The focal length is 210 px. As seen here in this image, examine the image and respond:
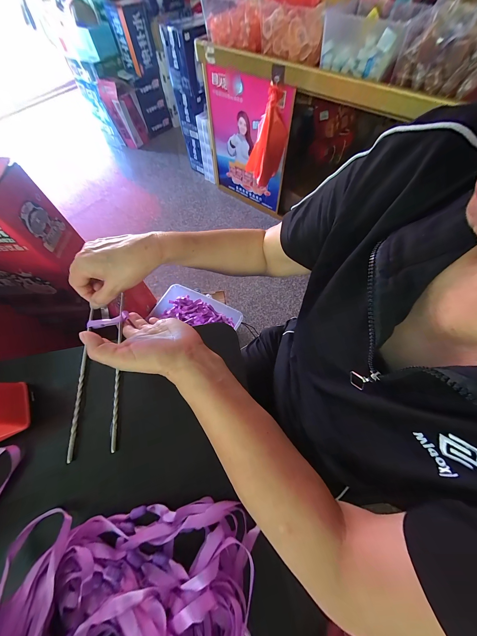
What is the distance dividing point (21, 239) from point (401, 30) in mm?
1337

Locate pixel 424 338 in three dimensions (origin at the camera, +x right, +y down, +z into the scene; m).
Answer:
(0.148, 0.016, 0.169)

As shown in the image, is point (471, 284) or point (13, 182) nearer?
point (471, 284)

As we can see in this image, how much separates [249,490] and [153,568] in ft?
0.418

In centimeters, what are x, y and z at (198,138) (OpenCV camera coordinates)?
(-31.3, -139.5, 165.0)

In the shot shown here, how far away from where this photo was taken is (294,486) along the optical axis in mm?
183

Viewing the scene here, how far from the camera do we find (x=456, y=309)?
138 millimetres

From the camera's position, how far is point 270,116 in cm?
109.3

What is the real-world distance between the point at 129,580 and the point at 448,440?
296 millimetres

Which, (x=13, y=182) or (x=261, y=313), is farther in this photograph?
(x=261, y=313)

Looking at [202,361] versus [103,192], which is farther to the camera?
[103,192]

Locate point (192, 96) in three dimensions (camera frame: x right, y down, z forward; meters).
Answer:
(-0.316, -1.517, 1.460)

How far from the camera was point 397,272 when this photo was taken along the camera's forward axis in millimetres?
159

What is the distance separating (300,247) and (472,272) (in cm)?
19.2

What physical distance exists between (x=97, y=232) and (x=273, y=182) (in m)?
1.261

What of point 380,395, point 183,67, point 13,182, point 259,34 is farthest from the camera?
point 183,67

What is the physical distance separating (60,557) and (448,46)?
1.535 meters

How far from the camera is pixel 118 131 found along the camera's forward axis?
207.6 cm

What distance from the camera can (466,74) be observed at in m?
0.731

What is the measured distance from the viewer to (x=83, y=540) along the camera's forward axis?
21.2cm

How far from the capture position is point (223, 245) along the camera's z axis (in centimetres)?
33.1

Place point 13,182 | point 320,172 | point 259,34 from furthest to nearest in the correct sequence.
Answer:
point 320,172 → point 259,34 → point 13,182

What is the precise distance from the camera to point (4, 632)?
0.572 feet
